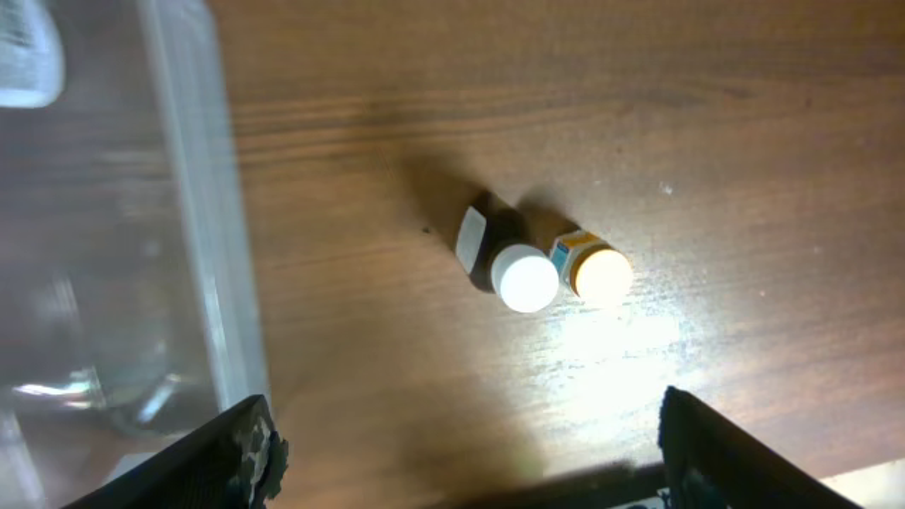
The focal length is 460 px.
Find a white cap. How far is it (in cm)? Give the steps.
Location: (523, 270)
Edges: (500, 251), (547, 304)
Apparent size = √((547 - 500)² + (304 - 251)²) = 71 px
Physical size ≈ 3.5 cm
Depth = focal length × physical size / apparent size = 460 × 3.5 / 71 = 22.7 cm
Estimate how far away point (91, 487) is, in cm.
33.6
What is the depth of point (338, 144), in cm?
29.6
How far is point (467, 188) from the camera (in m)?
0.317
